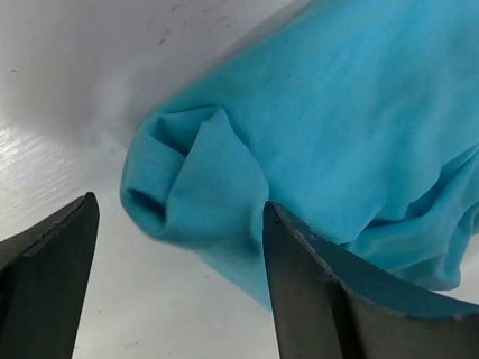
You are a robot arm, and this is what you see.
The axial distance from the jaws to the teal cloth at 394,114 is 0.059 m.
Relative to the gripper, the teal cloth at 394,114 is on the right.
